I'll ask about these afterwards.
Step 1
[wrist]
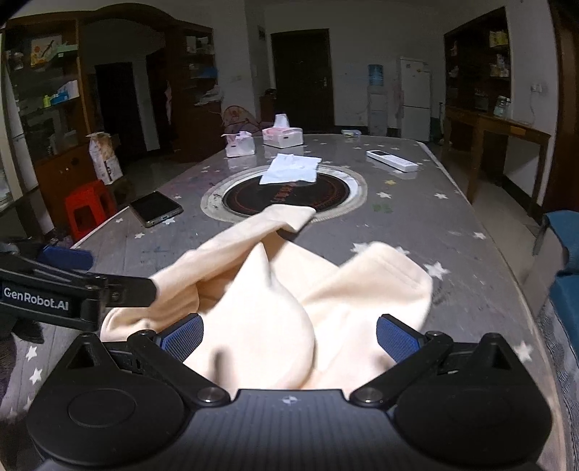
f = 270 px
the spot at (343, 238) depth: 33.7 centimeters
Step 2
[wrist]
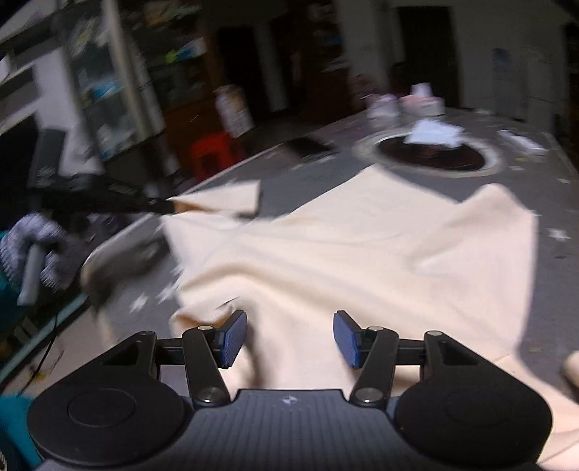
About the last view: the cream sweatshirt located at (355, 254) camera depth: 22.6 centimeters
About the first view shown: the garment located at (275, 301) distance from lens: 21.0 centimeters
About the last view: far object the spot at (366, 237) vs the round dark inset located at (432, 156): the round dark inset located at (432, 156)
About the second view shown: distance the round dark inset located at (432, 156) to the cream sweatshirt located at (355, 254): 35.0 centimeters
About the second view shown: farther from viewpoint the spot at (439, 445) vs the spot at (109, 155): the spot at (109, 155)
